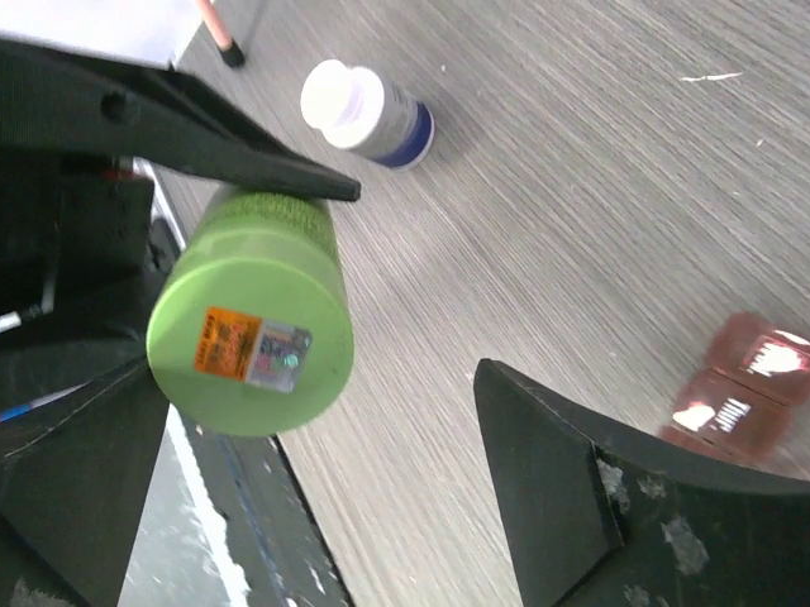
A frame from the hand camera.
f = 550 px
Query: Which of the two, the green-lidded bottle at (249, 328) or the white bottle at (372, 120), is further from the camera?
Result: Probably the white bottle.
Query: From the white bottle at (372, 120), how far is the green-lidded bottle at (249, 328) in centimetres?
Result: 23.9 cm or so.
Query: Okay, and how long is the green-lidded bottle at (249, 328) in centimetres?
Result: I'd guess 6.9 cm.
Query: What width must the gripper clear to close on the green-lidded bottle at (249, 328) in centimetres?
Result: 4.5 cm
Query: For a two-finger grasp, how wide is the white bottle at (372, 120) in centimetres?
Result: Approximately 4.6 cm.
